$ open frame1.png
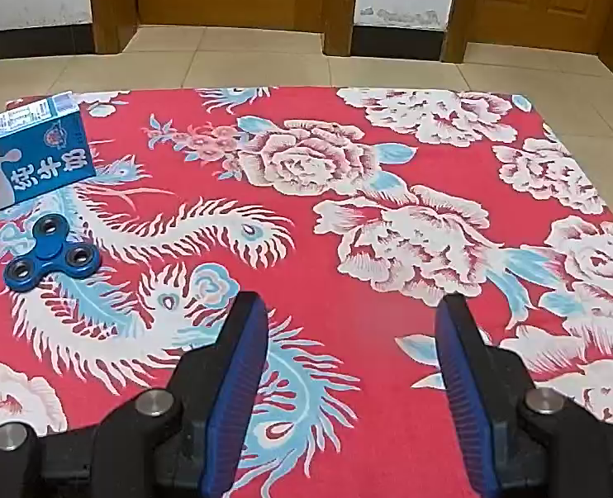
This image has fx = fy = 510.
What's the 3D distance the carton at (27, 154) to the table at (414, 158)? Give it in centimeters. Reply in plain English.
That's roughly 32.3 cm.

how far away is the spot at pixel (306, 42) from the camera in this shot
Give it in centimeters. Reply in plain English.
Depth: 185.6 cm.

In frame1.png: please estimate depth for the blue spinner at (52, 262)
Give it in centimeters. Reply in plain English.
It's roughly 32.0 cm from the lens.

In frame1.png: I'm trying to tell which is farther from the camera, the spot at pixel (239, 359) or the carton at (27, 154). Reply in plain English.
the carton at (27, 154)

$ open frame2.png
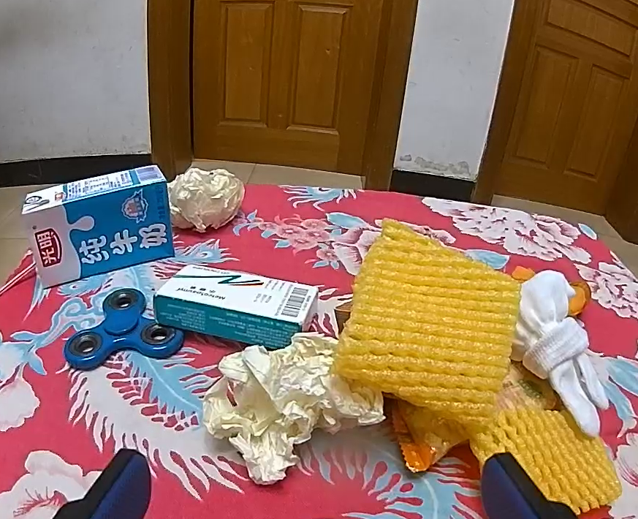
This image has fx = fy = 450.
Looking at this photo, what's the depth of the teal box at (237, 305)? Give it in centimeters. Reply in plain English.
The camera is 24.6 cm from the teal box at (237, 305).

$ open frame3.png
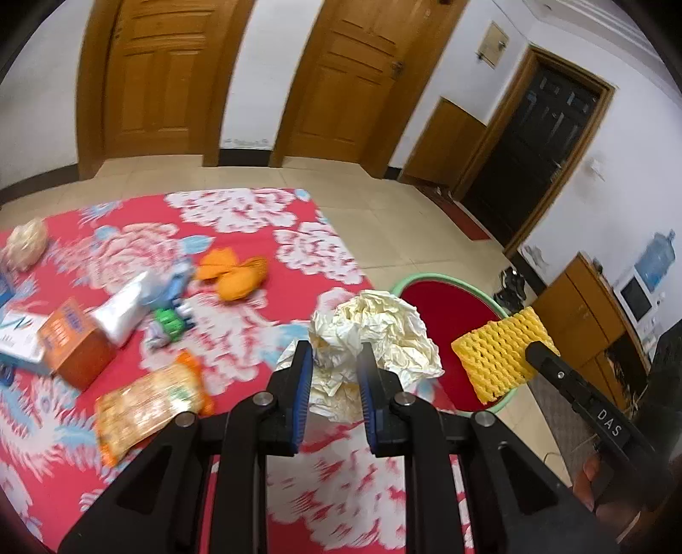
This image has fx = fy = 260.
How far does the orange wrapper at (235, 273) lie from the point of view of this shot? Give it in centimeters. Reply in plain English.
22.0 cm from the camera.

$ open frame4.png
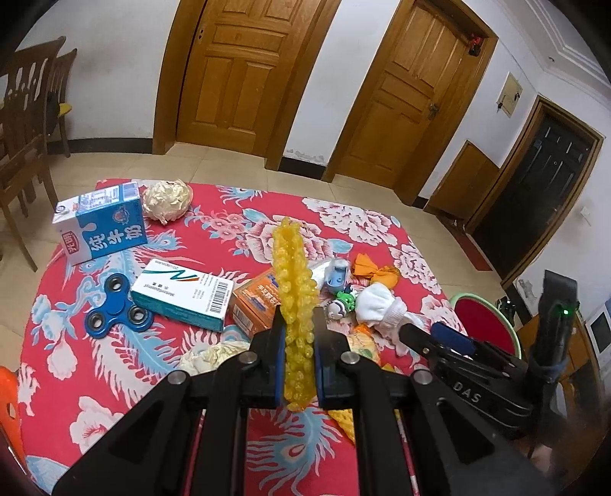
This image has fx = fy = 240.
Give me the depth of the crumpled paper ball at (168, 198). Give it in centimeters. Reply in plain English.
It's about 23.6 cm away.

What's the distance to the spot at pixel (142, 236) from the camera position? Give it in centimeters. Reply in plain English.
22.0 cm from the camera.

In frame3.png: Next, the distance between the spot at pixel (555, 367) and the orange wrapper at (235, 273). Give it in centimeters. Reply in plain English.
Roughly 27.2 cm in a straight line.

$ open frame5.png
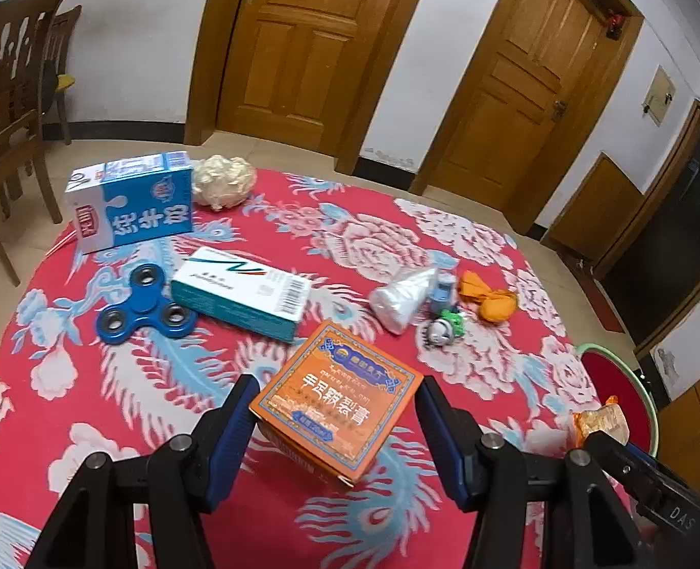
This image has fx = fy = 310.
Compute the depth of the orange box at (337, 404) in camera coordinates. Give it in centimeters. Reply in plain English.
Somewhere near 9.9 cm.

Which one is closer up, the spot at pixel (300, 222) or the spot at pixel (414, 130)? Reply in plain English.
It's the spot at pixel (300, 222).

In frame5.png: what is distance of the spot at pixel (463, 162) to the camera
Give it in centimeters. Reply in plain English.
Its depth is about 188.4 cm.

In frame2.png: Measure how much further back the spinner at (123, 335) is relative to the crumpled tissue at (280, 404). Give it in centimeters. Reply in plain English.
The gap is 6.2 cm.

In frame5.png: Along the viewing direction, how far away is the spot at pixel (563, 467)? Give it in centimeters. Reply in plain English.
The spot at pixel (563, 467) sits about 6.1 cm away.

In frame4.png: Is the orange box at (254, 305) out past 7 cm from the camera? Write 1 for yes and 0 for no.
1

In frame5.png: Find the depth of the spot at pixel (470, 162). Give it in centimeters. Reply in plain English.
188.4 cm.

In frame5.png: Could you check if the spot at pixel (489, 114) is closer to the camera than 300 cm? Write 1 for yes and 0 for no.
1

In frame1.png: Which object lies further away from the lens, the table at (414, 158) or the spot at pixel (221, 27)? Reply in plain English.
The more distant is the spot at pixel (221, 27).

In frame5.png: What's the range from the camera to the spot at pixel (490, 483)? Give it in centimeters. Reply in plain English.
6.0 cm from the camera.

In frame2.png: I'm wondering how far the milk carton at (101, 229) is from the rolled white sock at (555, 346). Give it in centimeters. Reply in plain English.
Close to 29.7 cm.

